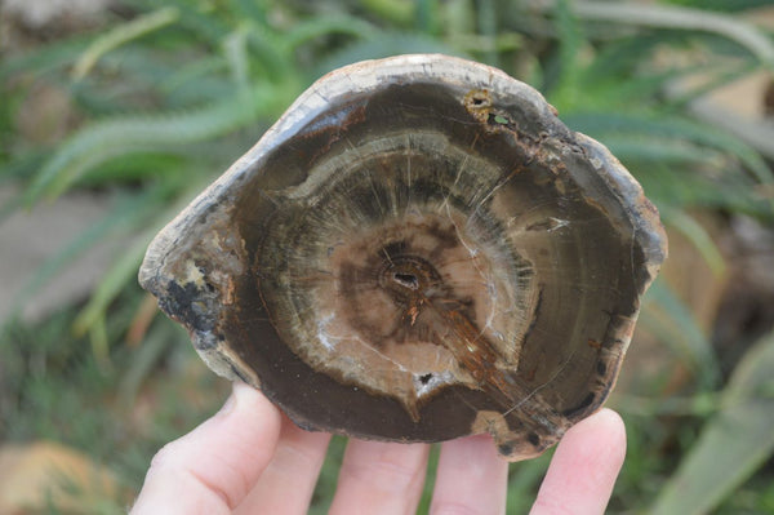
I'd like the distance from the camera to the polished petrified wood slice. -> 203 millimeters
Find the true width of the polished petrified wood slice. -> 105 millimeters
